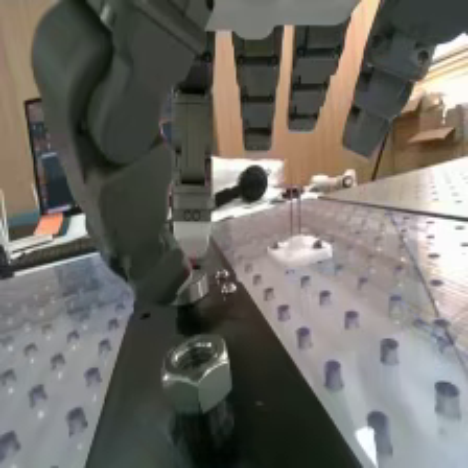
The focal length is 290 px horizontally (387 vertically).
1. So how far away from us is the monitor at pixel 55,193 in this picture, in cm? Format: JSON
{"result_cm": 97.5}
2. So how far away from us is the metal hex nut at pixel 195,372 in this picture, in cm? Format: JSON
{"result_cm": 7.5}
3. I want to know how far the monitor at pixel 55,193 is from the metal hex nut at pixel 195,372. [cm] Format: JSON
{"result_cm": 109.6}
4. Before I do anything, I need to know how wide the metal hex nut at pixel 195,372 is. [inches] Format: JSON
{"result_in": 0.7}
